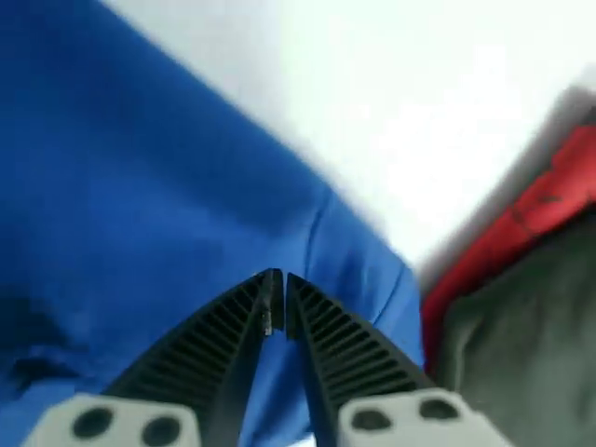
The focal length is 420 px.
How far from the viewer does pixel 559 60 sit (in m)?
0.151

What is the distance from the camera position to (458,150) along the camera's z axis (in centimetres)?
15.8

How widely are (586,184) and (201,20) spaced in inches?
5.61

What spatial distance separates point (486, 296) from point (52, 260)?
156 mm

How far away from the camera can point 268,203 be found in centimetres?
15.3

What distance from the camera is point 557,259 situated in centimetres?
14.5

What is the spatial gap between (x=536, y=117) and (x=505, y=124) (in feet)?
0.039

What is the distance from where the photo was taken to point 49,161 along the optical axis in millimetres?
142

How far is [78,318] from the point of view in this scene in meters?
0.158

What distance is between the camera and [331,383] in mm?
86

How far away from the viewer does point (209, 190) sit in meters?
0.149

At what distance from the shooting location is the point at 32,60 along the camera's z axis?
13.3 centimetres

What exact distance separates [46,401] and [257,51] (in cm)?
15.0

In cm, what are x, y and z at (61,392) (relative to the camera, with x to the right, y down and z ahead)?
(-8.7, 6.5, 15.9)

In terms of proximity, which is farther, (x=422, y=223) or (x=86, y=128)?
(x=422, y=223)

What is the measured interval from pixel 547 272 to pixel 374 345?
0.273ft

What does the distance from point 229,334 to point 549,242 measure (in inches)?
4.72

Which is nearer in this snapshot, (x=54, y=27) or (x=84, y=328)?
(x=54, y=27)

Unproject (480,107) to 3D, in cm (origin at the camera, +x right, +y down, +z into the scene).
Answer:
(6.8, -4.0, 15.4)

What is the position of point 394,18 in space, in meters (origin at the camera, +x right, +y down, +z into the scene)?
(0.034, -0.067, 0.143)
